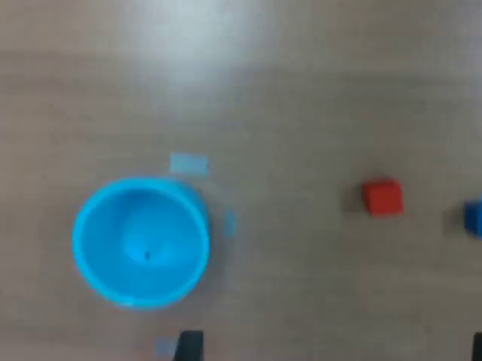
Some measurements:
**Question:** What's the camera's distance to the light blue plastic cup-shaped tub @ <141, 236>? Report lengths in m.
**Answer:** 0.405

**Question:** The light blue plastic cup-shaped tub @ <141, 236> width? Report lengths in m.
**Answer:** 0.099

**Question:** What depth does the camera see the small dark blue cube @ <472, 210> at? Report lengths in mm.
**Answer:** 379

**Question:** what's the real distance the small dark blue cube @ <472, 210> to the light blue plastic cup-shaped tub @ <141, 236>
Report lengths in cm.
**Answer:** 27.9

